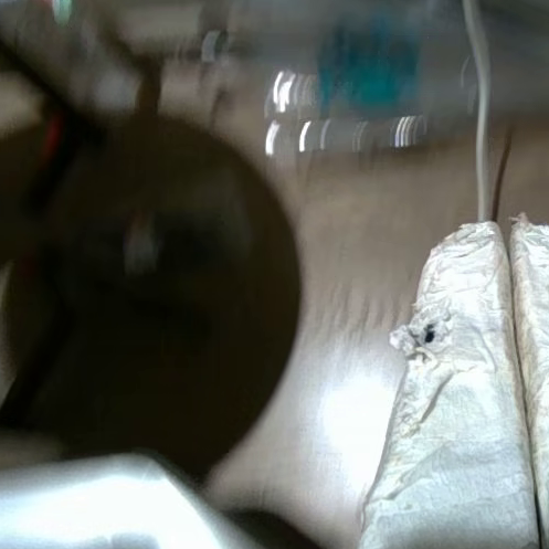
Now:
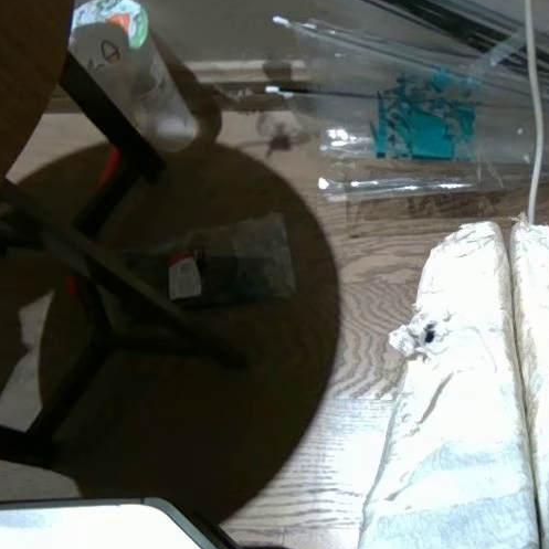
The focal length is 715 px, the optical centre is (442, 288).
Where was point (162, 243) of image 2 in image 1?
[114, 208]
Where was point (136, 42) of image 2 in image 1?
[62, 15]
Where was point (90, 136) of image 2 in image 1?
[24, 105]
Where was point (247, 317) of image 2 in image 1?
[208, 279]
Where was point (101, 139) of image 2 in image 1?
[36, 108]
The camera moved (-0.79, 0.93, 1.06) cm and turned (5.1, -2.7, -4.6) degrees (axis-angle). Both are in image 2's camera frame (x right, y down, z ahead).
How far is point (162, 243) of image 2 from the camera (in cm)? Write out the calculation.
Match in image 1: (114, 208)
Lens distortion: small
Without the rotation = (114, 208) rotated by (-5.1, 2.7, 4.6) degrees = (161, 249)
Parallax in y = 249 − 243 = 6 px, too small to triangulate
Depth ≈ 84.4 cm
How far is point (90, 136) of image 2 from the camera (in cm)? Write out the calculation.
Match in image 1: (24, 105)
Lens distortion: small
Without the rotation = (24, 105) rotated by (-5.1, 2.7, 4.6) degrees = (88, 145)
Parallax in y = 145 − 136 = 9 px, too small to triangulate
Depth ≈ 91.7 cm
